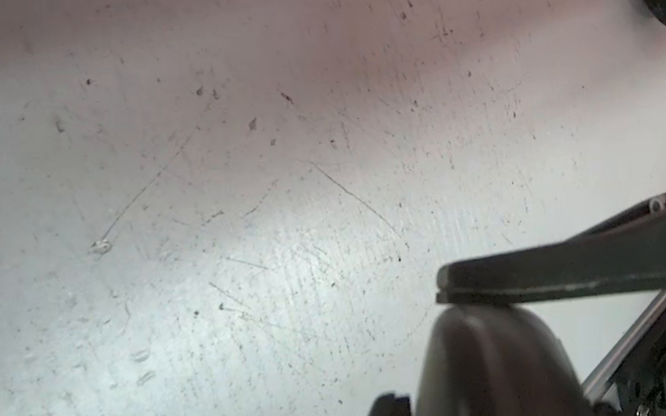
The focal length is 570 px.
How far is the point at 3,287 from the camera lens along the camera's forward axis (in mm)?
200

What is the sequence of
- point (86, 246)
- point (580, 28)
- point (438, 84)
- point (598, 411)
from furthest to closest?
point (580, 28), point (438, 84), point (86, 246), point (598, 411)

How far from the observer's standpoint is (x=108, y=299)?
213mm

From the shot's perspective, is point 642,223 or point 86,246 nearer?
point 642,223

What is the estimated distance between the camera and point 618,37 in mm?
320

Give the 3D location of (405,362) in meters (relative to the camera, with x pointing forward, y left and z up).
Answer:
(0.277, -0.035, -0.065)

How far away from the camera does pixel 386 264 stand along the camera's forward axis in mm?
262

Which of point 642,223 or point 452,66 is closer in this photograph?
point 642,223

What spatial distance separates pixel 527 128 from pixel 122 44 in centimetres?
18.7

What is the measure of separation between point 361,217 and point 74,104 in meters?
0.106

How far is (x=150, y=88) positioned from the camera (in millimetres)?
205

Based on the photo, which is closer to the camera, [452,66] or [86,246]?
[86,246]

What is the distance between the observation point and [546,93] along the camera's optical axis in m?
0.295

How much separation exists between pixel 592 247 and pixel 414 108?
0.497 feet

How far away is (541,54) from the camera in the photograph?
288 millimetres

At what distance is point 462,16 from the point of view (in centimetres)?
25.7

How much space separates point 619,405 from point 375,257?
227mm

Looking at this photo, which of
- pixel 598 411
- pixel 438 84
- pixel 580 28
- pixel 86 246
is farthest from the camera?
pixel 580 28

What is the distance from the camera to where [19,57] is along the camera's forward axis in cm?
18.9

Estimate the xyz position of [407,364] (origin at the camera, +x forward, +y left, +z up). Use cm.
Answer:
(27.7, -3.6, -6.6)

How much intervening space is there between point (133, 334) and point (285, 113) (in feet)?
0.264

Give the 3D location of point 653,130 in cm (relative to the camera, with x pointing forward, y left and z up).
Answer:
(35.5, -22.1, 4.7)
